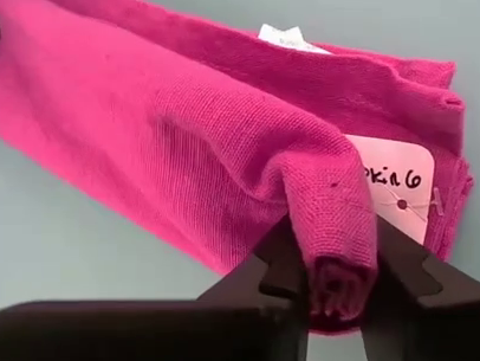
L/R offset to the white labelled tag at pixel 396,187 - Right by 19 mm.
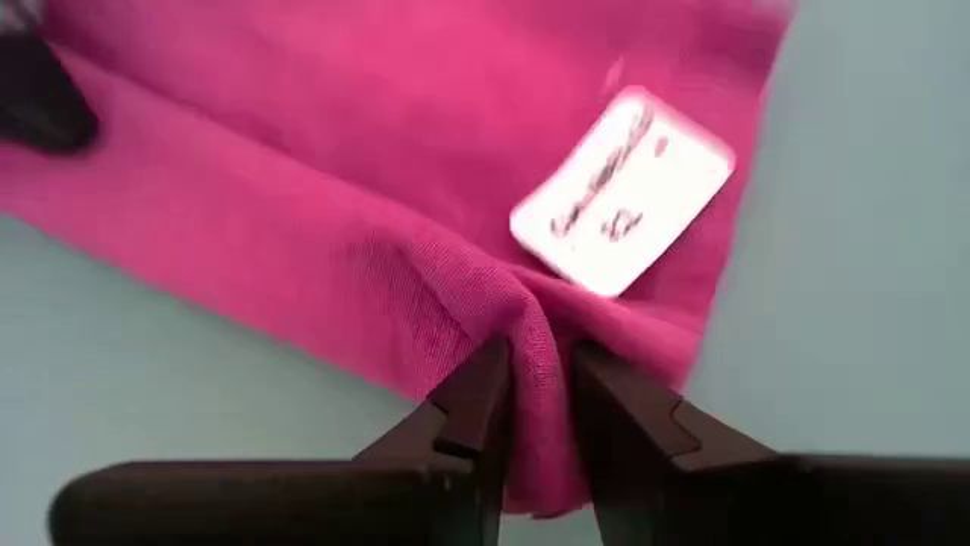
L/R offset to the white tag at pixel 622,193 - Right by 30 mm.
